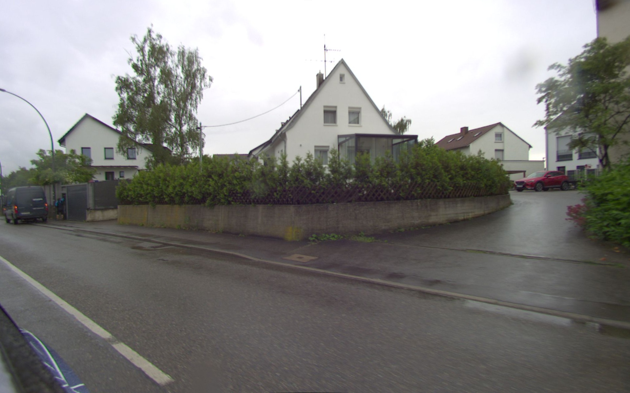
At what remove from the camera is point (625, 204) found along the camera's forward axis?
7.11 meters

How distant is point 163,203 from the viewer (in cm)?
1513

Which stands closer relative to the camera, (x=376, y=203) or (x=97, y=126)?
(x=376, y=203)

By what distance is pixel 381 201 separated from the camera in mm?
10543

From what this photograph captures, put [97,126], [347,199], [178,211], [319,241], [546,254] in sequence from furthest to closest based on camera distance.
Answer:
1. [97,126]
2. [178,211]
3. [347,199]
4. [319,241]
5. [546,254]

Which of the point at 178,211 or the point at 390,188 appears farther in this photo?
the point at 178,211

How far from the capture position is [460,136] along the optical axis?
51625 mm

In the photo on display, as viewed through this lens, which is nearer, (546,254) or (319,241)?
(546,254)

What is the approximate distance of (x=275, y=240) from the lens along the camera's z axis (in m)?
10.1

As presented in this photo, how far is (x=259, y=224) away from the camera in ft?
34.8

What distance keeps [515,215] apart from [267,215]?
32.8 ft

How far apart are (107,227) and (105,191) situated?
5.45m

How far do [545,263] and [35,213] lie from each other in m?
30.7

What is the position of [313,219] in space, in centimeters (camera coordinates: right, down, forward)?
(9, 69, 980)

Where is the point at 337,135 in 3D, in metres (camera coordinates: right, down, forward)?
(1.85, -3.93, 21.92)

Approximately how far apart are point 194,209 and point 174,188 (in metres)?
1.75

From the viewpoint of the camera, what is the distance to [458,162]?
12491 mm

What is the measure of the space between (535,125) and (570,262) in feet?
20.9

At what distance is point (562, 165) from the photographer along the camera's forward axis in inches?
1231

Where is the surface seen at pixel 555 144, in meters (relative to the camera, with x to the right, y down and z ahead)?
(23.89, -4.82, 31.84)

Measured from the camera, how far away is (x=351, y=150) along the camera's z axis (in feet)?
72.8

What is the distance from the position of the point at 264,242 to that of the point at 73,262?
4.90 metres

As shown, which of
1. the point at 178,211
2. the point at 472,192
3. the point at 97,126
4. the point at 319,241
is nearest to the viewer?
the point at 319,241
